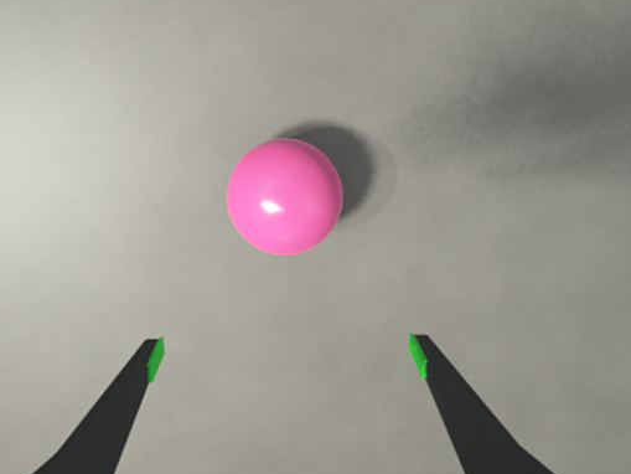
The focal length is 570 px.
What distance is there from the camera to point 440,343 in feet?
1.124

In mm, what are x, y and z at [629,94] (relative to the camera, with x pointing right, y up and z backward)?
(166, 76, -310)

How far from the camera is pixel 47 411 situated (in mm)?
332

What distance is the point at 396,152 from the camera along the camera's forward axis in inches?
12.08

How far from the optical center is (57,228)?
0.990ft

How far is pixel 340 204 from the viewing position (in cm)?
27.1

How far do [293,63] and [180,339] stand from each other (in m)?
0.166

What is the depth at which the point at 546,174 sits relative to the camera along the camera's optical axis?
31.8cm

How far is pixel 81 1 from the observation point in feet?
0.887

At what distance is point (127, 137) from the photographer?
0.955ft

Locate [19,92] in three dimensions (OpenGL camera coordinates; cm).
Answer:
(-15.1, 7.3, -28.0)
